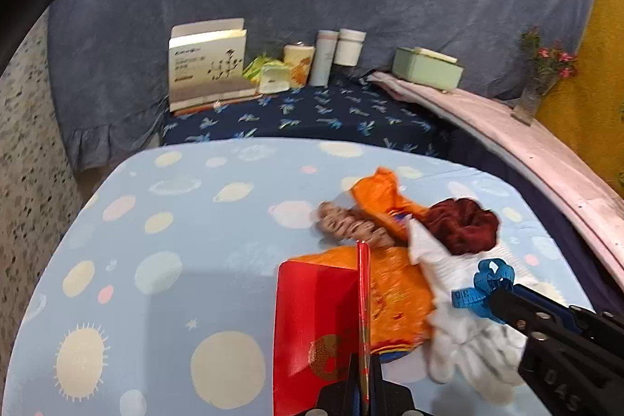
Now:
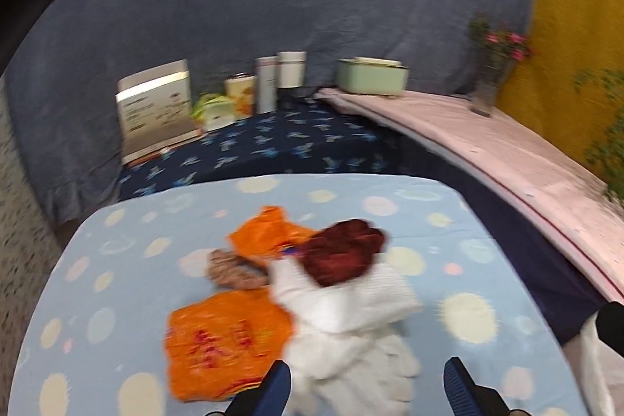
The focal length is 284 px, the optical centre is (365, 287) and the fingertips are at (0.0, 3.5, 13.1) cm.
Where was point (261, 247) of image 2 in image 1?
[378, 208]
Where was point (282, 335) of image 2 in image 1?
[418, 298]
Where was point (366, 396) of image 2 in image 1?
[489, 362]
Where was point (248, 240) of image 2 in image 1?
[367, 198]
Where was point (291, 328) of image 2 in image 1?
[431, 292]
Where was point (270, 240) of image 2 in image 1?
[384, 202]
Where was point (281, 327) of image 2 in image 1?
[413, 290]
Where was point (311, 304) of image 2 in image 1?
[449, 270]
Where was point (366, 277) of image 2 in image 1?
[492, 252]
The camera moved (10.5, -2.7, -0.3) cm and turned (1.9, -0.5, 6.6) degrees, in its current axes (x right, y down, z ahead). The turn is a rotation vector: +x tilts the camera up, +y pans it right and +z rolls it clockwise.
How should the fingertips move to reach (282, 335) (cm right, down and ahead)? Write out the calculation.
In image 1: (418, 298)
Lens distortion: small
Without the rotation = (418, 298) rotated by (-1.9, 0.5, -6.6) degrees = (422, 301)
Shift in x = 422 - 282 = 140 px
Pixels from centre = 422 - 365 = 57 px
Depth = (focal length * move right - pixels from centre * move ahead) / shift = (284 * 10.5 - 57 * (-0.3)) / 140 = (2982 - (-17.1)) / 140 = 2999.1 / 140 = 21.4 cm
Right of the camera ~ -6.5 cm
Down from the camera ~ 3.8 cm
Offset = (right, down, depth) - fingertips = (-6.5, 3.8, 21.4) - (0.0, 3.5, 13.1) = (-6.5, 0.3, 8.3) cm
If I closed now, would that point be between the fingertips? no
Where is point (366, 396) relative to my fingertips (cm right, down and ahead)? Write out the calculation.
In image 1: (489, 362)
Lens distortion: too large to triangulate
Depth ~ 20.4 cm
Right of the camera ~ 0.0 cm
Down from the camera ~ 8.3 cm
Offset = (right, down, depth) - fingertips = (0.0, 8.3, 20.4) - (0.0, 3.5, 13.1) = (0.0, 4.8, 7.3) cm
If I closed now, would that point be between the fingertips? no
